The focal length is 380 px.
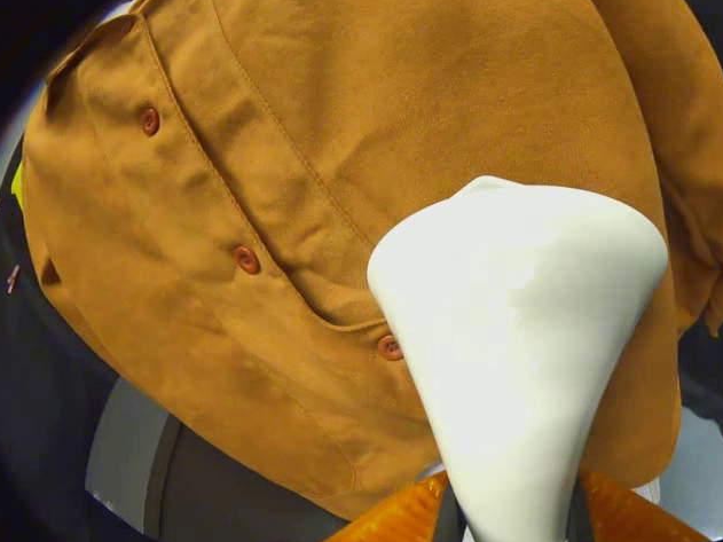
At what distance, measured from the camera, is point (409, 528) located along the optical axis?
8.7cm

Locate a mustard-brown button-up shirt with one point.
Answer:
(369, 115)

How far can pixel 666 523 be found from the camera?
0.05m

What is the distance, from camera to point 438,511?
9.7 cm

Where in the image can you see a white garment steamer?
(512, 344)

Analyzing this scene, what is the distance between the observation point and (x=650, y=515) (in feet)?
0.20
